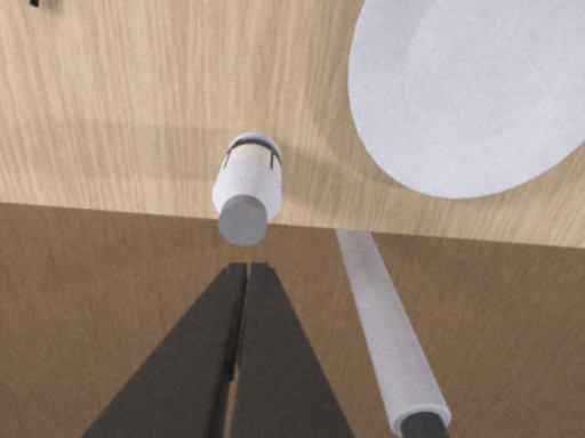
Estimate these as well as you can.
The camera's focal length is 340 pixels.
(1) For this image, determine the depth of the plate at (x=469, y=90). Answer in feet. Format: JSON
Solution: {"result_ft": 1.0}
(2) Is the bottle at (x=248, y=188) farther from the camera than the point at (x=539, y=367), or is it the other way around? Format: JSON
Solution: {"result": "point at (x=539, y=367)"}
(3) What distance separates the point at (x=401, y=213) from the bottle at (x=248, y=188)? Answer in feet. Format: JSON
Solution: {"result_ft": 0.6}
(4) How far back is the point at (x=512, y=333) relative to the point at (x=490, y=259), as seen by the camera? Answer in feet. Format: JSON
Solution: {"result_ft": 0.7}
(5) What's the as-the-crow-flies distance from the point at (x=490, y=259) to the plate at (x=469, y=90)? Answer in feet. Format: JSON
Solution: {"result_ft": 4.0}
